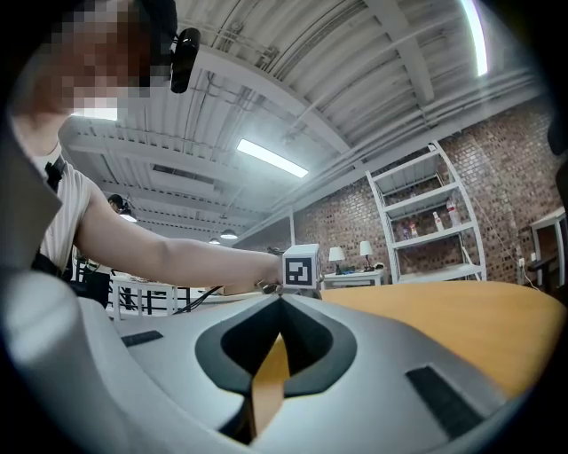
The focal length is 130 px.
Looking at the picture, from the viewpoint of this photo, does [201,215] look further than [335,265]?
Yes

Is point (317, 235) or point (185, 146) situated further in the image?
point (317, 235)

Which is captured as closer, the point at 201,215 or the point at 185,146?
the point at 185,146

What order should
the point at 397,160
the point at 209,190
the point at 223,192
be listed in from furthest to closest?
the point at 223,192 > the point at 209,190 > the point at 397,160

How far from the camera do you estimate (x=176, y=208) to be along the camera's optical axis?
11.921ft

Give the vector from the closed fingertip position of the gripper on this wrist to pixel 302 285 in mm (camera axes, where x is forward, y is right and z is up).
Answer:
(121, 39, -52)

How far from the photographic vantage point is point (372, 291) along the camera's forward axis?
567 millimetres

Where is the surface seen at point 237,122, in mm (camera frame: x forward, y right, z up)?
(1610, -687, 1517)

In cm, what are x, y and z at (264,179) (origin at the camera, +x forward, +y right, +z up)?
(296.5, -47.0, 108.2)

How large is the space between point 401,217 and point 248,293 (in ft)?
7.230

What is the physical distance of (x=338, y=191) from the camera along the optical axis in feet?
8.336

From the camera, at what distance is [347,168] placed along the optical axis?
246.4 centimetres

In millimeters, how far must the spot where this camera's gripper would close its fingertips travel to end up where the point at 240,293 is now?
745

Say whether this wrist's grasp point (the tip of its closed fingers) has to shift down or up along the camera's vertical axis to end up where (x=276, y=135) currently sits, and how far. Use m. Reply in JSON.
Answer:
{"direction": "up", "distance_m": 1.546}

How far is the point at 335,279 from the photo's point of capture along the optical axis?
154.0 centimetres

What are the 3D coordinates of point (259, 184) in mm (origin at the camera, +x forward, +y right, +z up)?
(2888, -556, 931)

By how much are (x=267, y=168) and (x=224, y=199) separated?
172.0 cm

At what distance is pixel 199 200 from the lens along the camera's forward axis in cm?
349.1

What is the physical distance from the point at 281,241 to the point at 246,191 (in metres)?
1.647

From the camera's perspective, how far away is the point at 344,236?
7.617 feet

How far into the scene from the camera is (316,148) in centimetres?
222.8

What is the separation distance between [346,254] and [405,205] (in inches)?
51.54

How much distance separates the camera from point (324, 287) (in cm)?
171.2

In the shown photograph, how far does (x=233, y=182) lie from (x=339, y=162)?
2.083 meters

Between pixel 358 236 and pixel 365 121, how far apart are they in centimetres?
191.5

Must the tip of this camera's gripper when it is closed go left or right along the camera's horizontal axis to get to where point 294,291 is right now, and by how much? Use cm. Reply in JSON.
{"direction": "right", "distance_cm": 2.5}

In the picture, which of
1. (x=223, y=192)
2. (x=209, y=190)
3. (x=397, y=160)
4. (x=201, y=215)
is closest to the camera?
(x=397, y=160)
